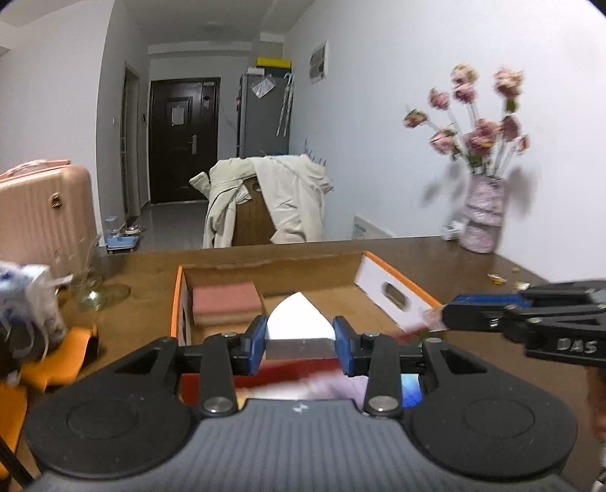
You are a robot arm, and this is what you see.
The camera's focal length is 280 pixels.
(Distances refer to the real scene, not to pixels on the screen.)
Pixel (404, 298) and pixel (137, 448) sit about 0.4 m from each other.
The estimated depth of pixel (211, 128) from the camera is 4.1 m.
Between pixel (211, 128) and pixel (80, 117), the distance is 2.5 m.
Between pixel (374, 137) and pixel (137, 448), the one lying at greater depth is pixel (374, 137).
For pixel (291, 132) versus pixel (404, 298), closer to the camera is pixel (404, 298).
